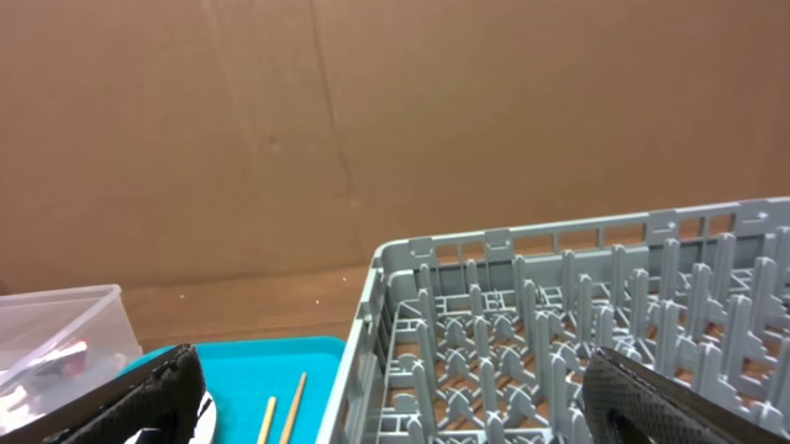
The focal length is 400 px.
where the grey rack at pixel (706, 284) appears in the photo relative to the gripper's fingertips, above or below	Above
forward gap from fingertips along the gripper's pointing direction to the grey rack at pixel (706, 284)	23.7 cm
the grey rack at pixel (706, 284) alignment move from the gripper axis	Right by 28.8 cm, down by 13.3 cm
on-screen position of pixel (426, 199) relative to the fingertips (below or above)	Above
